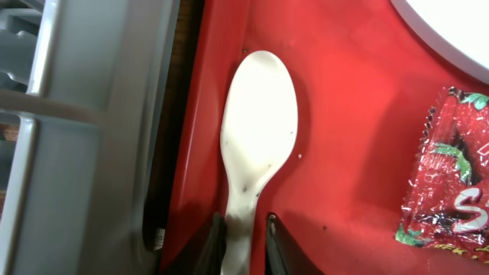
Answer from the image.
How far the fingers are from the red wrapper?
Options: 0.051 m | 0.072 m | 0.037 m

0.072 m

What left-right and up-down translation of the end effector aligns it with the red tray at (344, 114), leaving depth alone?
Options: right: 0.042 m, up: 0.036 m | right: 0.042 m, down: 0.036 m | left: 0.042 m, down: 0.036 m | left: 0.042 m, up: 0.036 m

right: 0.042 m, up: 0.036 m

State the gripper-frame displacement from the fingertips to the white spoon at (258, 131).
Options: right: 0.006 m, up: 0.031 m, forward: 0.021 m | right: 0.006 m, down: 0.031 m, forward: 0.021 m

right: 0.006 m, up: 0.031 m, forward: 0.021 m

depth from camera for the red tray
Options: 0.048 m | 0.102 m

0.102 m

